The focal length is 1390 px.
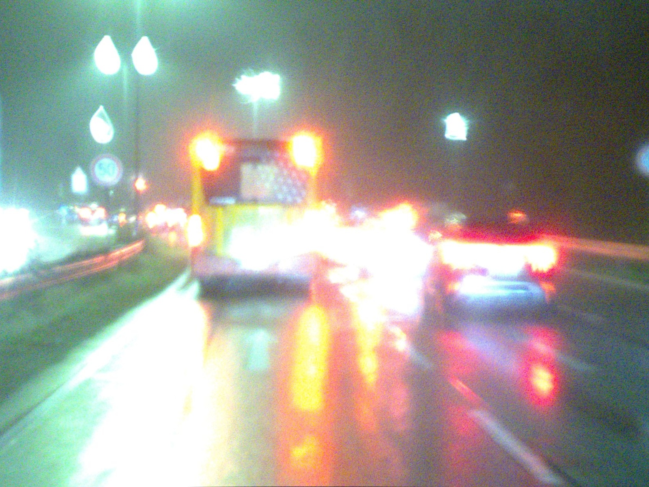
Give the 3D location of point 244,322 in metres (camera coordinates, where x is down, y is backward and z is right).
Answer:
(1.53, -26.98, -1.56)

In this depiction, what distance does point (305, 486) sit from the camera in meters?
8.08

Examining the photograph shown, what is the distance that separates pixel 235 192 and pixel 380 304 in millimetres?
8148

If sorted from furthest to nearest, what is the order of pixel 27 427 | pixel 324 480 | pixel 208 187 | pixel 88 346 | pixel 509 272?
pixel 208 187, pixel 509 272, pixel 88 346, pixel 27 427, pixel 324 480

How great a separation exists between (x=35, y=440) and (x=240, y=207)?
57.2 ft

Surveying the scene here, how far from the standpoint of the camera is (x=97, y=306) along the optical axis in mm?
23105

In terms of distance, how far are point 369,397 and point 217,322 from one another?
48.8 ft

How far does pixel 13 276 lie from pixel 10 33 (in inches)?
153

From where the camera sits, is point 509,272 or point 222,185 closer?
point 509,272

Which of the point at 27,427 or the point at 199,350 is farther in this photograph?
the point at 199,350

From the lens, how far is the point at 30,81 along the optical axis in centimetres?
1748

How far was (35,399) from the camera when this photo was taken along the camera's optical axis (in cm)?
1180

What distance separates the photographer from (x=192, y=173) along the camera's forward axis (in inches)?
1304

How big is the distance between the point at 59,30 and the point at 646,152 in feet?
62.6

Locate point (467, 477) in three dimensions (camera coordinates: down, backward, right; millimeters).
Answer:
(1413, -8473, 871)

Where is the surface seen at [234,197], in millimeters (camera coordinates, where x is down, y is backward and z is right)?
(-898, -26956, -1744)

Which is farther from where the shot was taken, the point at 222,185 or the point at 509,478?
the point at 222,185

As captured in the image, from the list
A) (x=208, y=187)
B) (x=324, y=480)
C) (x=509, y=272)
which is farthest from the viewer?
(x=208, y=187)

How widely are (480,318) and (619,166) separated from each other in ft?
44.7

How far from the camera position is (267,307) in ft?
88.8

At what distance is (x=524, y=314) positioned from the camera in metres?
20.8

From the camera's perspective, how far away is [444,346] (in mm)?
17639

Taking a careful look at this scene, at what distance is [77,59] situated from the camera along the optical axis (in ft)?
57.3
